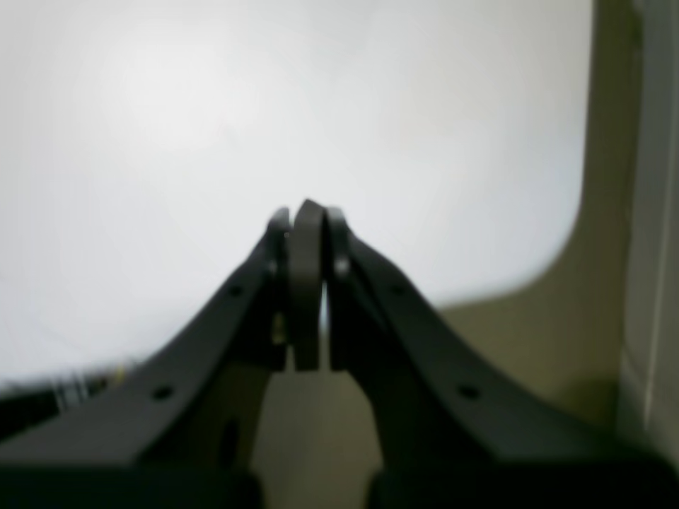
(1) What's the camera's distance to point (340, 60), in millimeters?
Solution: Roughly 233 millimeters from the viewpoint.
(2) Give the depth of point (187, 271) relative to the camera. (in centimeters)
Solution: The camera is 24.0 centimeters from point (187, 271).
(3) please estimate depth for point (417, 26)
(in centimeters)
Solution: About 23.7 centimeters from the camera.
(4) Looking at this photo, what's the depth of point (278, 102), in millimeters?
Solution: I'd estimate 231 millimeters.
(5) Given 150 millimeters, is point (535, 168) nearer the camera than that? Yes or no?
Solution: No
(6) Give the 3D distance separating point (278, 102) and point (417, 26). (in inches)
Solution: approx 3.8 inches
